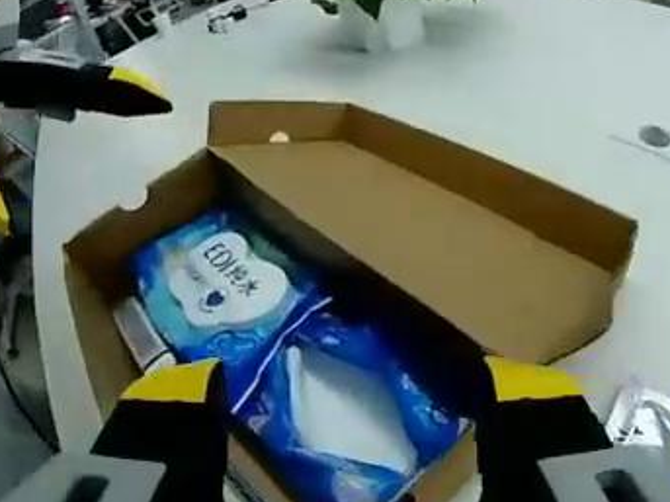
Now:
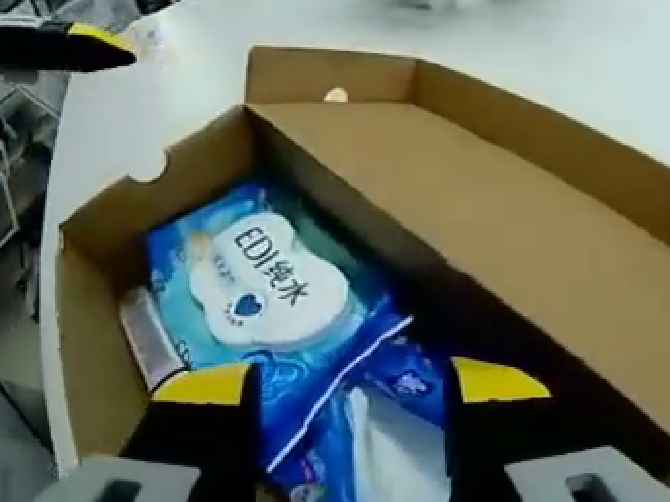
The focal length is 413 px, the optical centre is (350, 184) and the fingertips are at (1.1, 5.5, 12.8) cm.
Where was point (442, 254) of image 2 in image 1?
[356, 257]
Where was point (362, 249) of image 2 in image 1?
[298, 254]
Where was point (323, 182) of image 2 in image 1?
[269, 208]
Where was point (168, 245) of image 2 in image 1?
[151, 259]
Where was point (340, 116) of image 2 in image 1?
[283, 154]
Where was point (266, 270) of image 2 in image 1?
[228, 273]
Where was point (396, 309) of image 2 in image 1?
[320, 292]
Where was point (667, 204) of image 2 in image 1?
[547, 209]
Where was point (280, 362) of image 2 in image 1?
[240, 337]
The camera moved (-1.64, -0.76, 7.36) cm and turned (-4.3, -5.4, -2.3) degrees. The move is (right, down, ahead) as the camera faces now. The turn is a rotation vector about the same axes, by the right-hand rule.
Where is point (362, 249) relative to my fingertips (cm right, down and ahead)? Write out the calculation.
In image 1: (298, 254)
Lens distortion: small
Without the rotation = (298, 254) rotated by (4.3, 5.4, 2.3) degrees = (335, 221)
Disparity in y = 221 − 249 = -28 px
Pixels from centre = 221 − 184 = 37 px
Depth = (focal length × move down − pixels from centre × move ahead) ÷ disparity = (413 × (-0.76) − 37 × 7.36) ÷ (-28) = (-313.88 − 272.32) ÷ (-28) = -586.2 ÷ (-28) = 20.9 cm
Right of the camera = (x − centre x) × depth ÷ focal length = (362 − 350) × 20.9 ÷ 413 = 0.6 cm
Down from the camera = (y − centre y) × depth ÷ focal length = (249 − 184) × 20.9 ÷ 413 = 3.3 cm
Offset = (right, down, depth) − fingertips = (0.6, 3.3, 20.9) − (1.1, 5.5, 12.8) = (-0.5, -2.2, 8.1) cm
Between the fingers? no
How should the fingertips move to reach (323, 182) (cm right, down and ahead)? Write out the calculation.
In image 1: (269, 208)
Lens distortion: too large to triangulate
Depth by eye ≈ 20.2 cm
Right of the camera = (x − centre x) × depth ÷ focal length = (323 − 350) × 20.2 ÷ 413 = -1.3 cm
Down from the camera = (y − centre y) × depth ÷ focal length = (182 − 184) × 20.2 ÷ 413 = -0.1 cm
Offset = (right, down, depth) − fingertips = (-1.3, -0.1, 20.2) − (1.1, 5.5, 12.8) = (-2.4, -5.6, 7.4) cm
Between the fingers? no
